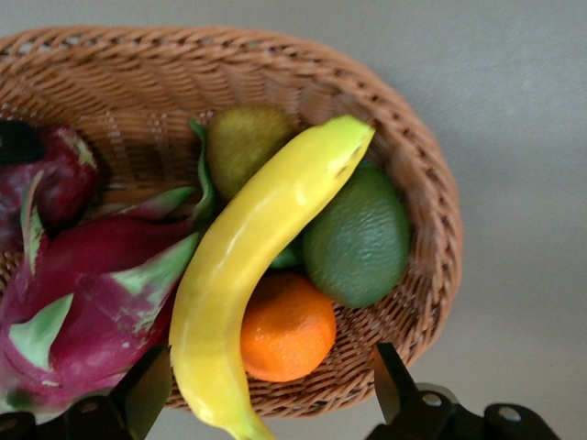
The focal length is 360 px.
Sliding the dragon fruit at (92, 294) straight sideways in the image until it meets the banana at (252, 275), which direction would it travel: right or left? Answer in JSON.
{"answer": "right"}
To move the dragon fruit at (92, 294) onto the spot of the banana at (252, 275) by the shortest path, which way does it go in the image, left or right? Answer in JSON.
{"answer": "right"}
